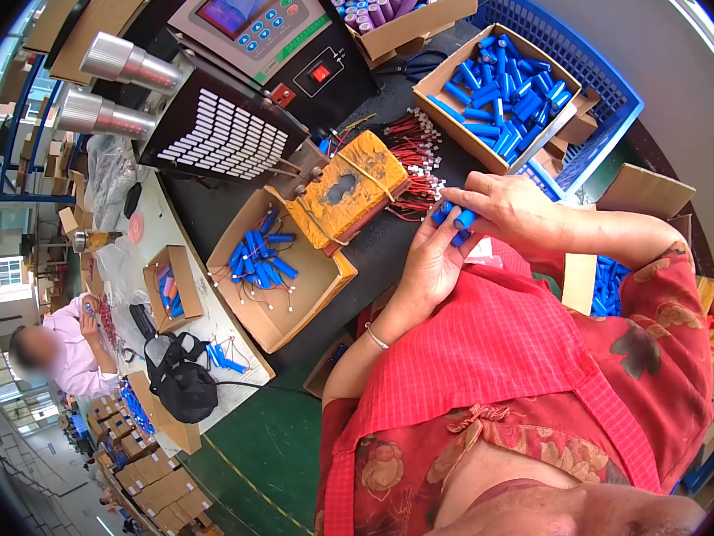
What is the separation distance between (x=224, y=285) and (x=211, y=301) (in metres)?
0.075

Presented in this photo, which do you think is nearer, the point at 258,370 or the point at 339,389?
the point at 339,389

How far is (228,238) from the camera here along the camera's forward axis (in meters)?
0.445

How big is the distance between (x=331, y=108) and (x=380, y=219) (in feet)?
0.724

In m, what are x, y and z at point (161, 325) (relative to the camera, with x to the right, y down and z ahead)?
(-0.449, 0.132, 0.507)

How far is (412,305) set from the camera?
1.027ft

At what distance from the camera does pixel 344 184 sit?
33.0cm

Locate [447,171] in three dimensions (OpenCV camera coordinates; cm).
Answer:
(13.4, -14.4, 37.9)

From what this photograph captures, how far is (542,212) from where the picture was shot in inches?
9.04

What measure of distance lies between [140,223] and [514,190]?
2.733ft

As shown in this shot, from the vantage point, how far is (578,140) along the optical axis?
0.871 m

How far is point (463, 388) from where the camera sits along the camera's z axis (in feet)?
0.659

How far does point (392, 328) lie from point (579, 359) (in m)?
0.214

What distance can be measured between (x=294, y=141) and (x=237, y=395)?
1.678 ft

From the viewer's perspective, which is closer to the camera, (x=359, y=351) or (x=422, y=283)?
(x=422, y=283)

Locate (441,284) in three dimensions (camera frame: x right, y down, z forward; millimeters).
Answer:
(98, 19, 310)

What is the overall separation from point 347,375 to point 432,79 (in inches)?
17.18

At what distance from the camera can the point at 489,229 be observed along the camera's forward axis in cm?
27.1

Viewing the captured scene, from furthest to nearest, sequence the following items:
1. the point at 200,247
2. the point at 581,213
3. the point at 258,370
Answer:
the point at 200,247 → the point at 258,370 → the point at 581,213

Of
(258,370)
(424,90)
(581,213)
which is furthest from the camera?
(258,370)

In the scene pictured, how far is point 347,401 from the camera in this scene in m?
0.332

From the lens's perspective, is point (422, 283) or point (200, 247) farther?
point (200, 247)

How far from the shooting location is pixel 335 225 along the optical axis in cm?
33.6
